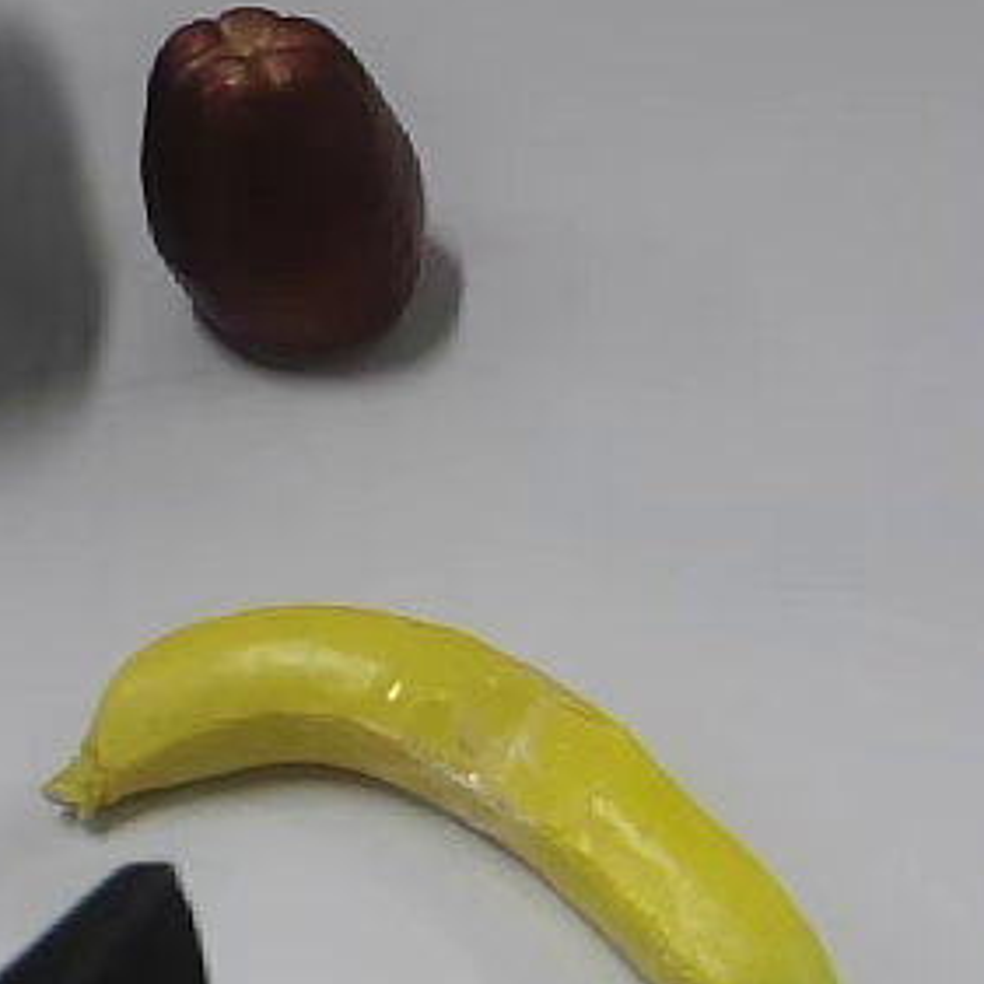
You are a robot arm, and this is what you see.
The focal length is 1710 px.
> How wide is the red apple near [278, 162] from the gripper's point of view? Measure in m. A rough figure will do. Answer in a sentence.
I'd put it at 0.07 m.
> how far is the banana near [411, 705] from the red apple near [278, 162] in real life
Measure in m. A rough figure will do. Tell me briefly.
About 0.14 m apart.
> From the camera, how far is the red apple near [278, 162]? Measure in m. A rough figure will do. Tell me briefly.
Roughly 0.40 m from the viewpoint.
